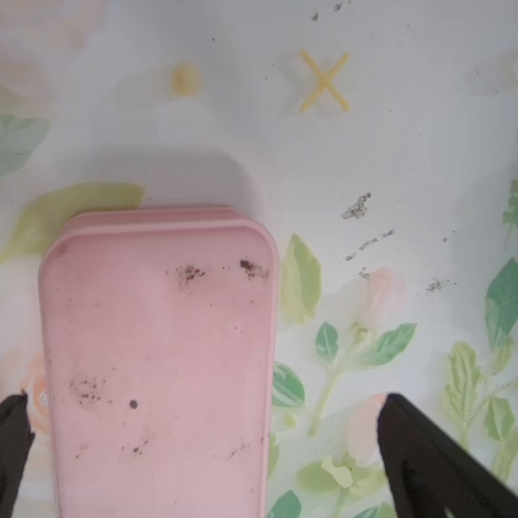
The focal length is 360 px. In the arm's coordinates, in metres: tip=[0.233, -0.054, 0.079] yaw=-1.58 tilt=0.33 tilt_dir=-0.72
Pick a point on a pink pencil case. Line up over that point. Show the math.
Pink pencil case: pixel (156, 282)
Going straight down, the gripper lands at: (185, 336)
Error right in the picture ≈ -0.009 m
Error up in the picture ≈ 0.021 m
Picture right, in the arm's axes = (cos(yaw), sin(yaw)) = (cos(-1.58), sin(-1.58)) = (-0.009, -1.000)
Picture up, in the arm's axes = (-sin(yaw), cos(yaw)) = (1.000, -0.009)
Move = error right * picture right + error up * picture up = -0.009 * (-0.009, -1.000) + 0.021 * (1.000, -0.009) = (0.021, 0.009) m
Goal = tip + move = (0.233, -0.054) + (0.021, 0.009) = (0.254, -0.045) m
Length of the move = sqrt(0.021^2 + 0.009^2) = 0.023 m
Lined up before the move (within 0.02 m)? 0.023 >= 0.02, so no
